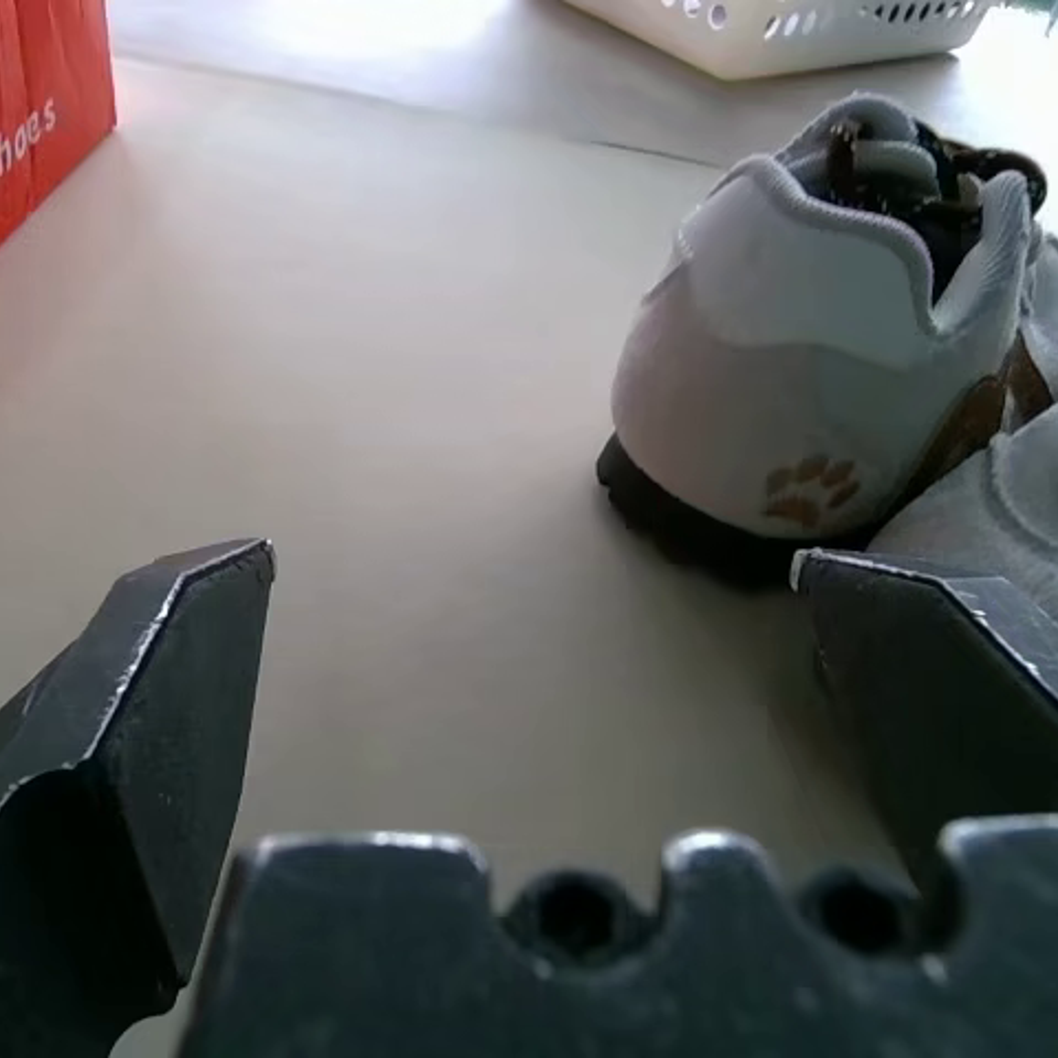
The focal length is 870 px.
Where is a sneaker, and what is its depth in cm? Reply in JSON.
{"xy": [865, 309], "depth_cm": 13.5}
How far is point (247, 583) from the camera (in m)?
0.10
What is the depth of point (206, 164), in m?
0.27
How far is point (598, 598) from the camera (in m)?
0.17
